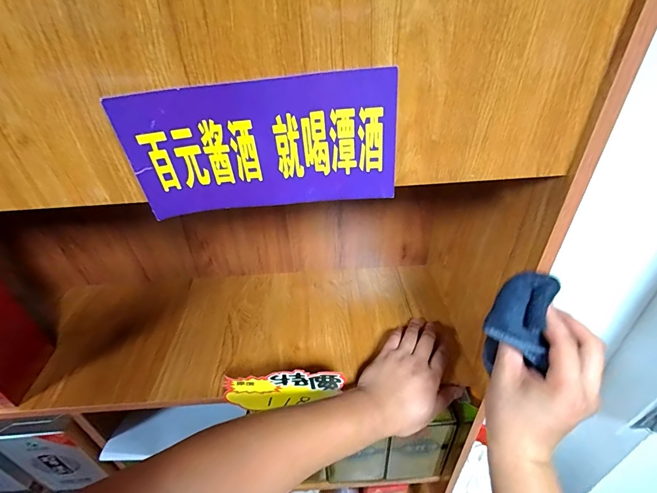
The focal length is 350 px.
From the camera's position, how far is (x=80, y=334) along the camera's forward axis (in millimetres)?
604

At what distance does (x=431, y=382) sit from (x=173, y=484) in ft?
1.065

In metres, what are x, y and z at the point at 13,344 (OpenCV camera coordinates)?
(-0.466, 0.145, 0.517)

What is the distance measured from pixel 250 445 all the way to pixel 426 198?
0.458 m

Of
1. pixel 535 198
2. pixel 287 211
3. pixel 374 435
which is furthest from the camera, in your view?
pixel 287 211

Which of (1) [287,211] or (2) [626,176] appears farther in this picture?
(2) [626,176]

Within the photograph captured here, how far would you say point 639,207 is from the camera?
72.8 cm

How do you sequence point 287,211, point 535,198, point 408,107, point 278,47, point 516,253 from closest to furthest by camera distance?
point 278,47 → point 408,107 → point 535,198 → point 516,253 → point 287,211

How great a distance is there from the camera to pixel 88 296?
67.8cm

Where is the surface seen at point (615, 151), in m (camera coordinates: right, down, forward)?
(0.595, -0.197, 0.726)

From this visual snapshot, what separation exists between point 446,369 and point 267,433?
0.275 metres

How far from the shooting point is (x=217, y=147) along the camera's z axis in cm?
26.5

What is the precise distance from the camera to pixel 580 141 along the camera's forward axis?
280mm

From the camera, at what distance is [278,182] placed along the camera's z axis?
0.287m

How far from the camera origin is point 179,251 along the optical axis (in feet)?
2.252

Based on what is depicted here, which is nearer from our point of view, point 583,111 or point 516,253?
point 583,111

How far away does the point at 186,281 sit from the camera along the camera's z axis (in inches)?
27.29

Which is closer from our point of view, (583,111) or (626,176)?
(583,111)

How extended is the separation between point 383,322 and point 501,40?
0.450 m

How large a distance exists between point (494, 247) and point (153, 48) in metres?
0.400

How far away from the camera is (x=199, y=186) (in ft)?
0.940

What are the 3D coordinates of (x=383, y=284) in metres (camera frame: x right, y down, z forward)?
(0.105, 0.073, 0.674)

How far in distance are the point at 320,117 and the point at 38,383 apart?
1.935 ft
